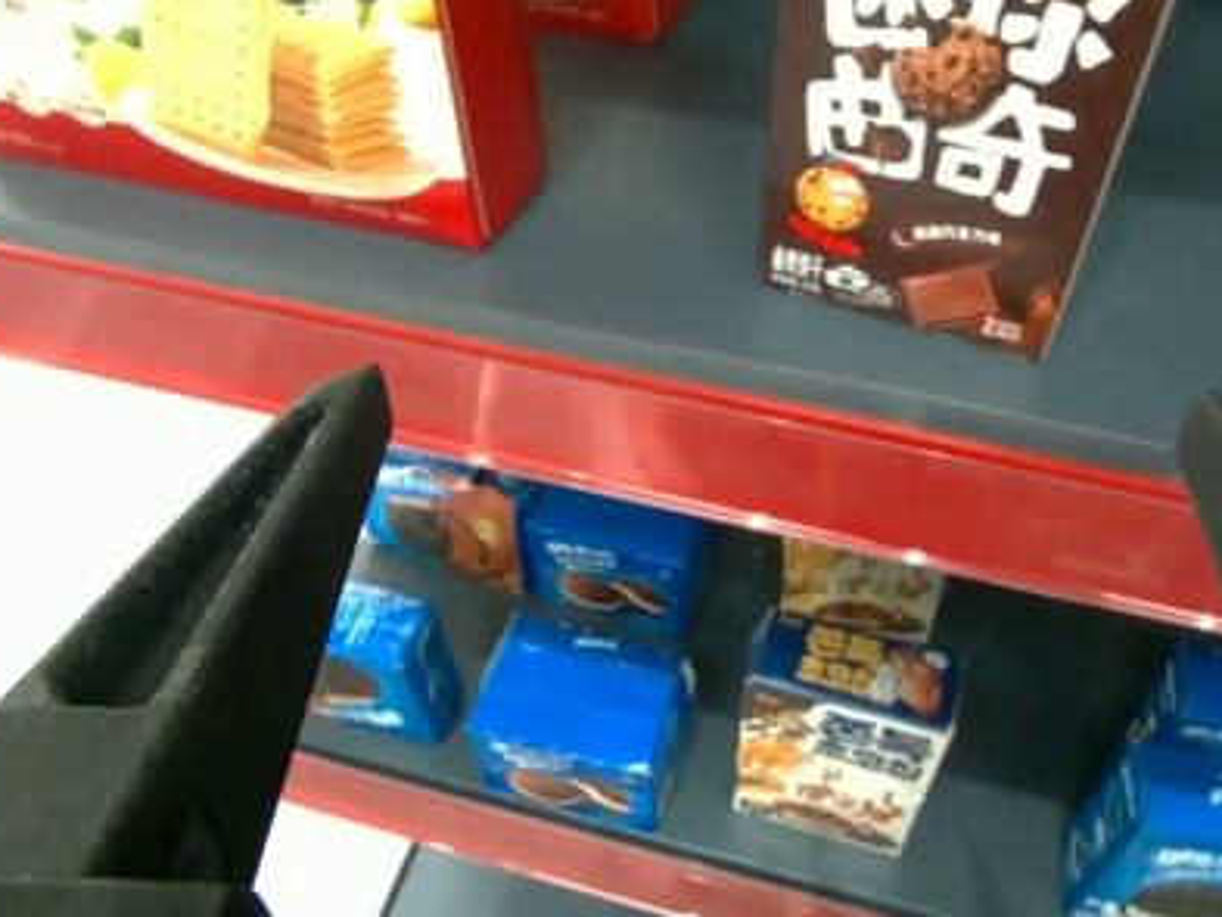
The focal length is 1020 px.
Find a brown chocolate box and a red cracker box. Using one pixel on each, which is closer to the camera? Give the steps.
Brown chocolate box: at (968, 7), depth ~ 22.6 cm
Red cracker box: at (256, 51), depth ~ 28.1 cm
Compare the depths: 22.6 < 28.1
Closer: brown chocolate box
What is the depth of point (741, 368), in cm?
28.4
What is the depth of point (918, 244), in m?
0.272
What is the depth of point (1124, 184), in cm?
34.6
